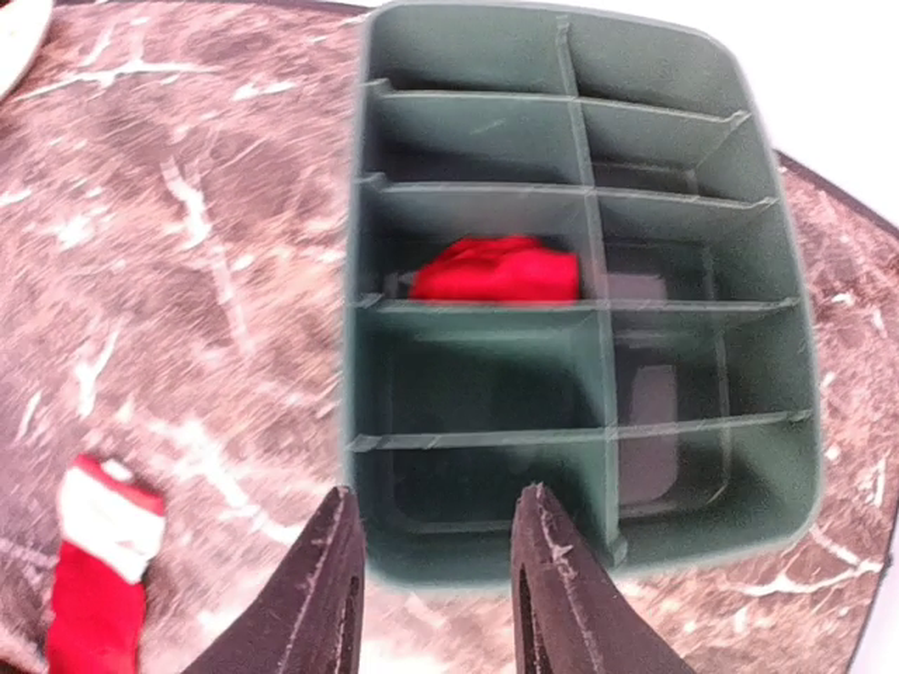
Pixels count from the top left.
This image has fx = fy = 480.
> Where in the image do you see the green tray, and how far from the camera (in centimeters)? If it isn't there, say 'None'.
(478, 556), 21.2 centimetres
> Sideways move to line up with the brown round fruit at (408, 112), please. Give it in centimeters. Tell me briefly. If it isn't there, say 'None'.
None
